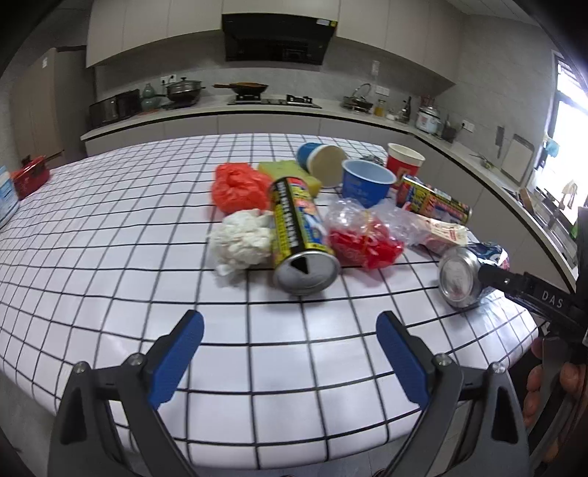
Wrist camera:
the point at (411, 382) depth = 6.6 centimeters
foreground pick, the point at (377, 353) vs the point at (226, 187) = the point at (377, 353)
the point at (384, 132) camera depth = 154.2 centimeters
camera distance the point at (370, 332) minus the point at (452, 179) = -102.9 centimeters
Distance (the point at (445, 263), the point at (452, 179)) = 150.2 centimeters
